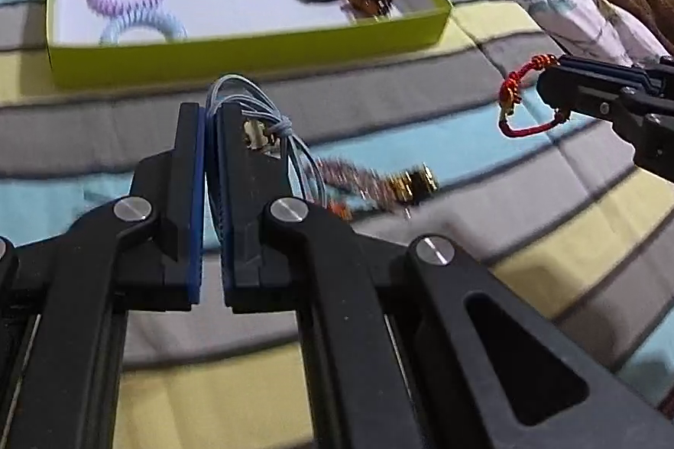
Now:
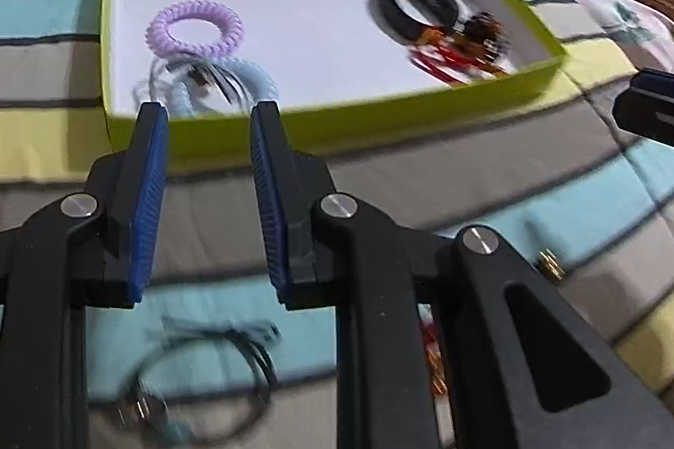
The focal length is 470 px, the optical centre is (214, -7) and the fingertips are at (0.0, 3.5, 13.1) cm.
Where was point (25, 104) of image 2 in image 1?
out of view
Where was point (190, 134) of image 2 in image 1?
[112, 61]
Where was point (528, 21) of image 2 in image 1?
out of view
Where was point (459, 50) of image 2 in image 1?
[354, 8]
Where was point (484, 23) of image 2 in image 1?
out of view
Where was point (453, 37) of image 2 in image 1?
out of view
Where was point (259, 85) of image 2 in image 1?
[172, 29]
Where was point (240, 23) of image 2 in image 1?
out of view
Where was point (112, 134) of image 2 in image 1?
[54, 66]
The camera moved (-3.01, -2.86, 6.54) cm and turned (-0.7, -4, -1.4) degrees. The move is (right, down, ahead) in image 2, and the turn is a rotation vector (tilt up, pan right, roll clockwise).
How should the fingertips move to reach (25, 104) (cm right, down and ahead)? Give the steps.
In image 1: out of view, so can't triangulate
Depth by eye ≈ 23.6 cm
Right of the camera ≈ -10.2 cm
Down from the camera ≈ 6.0 cm
Offset = (right, down, depth) − fingertips = (-10.2, 6.0, 23.6) − (0.0, 3.5, 13.1) = (-10.2, 2.5, 10.5) cm
If I closed now, would that point be between the fingertips? no
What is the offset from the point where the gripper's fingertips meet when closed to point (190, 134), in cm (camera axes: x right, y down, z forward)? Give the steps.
In image 1: (112, 61)
Lens distortion: small
Without the rotation = (112, 61) rotated by (0.7, 4, 1.4) degrees = (145, 52)
Disparity in y = 52 − 134 = -82 px
Pixels from centre = 52 − (-7) = 59 px
Depth = (focal length × move down − pixels from centre × move ahead) ÷ disparity = (470 × (-2.86) − 59 × 6.54) ÷ (-82) = (-1344.2 − 385.86) ÷ (-82) = -1730.06 ÷ (-82) = 21.1 cm
Right of the camera ≈ -1.1 cm
Down from the camera ≈ 6.5 cm
Offset = (right, down, depth) − fingertips = (-1.1, 6.5, 21.1) − (0.0, 3.5, 13.1) = (-1.1, 3.0, 8.0) cm
If I closed now, would that point be between the fingertips? no
